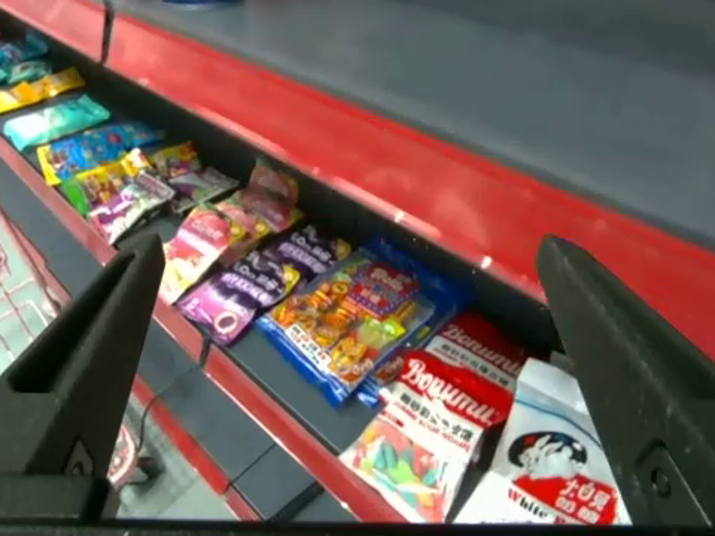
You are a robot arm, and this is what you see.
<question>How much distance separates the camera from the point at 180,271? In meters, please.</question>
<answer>about 0.717 meters</answer>
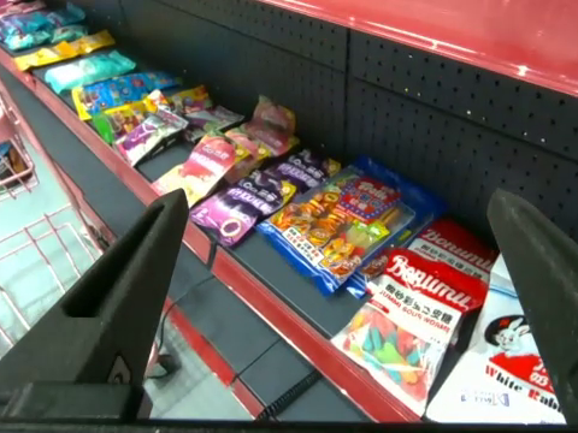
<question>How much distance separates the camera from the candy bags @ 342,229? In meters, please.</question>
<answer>about 0.566 meters</answer>
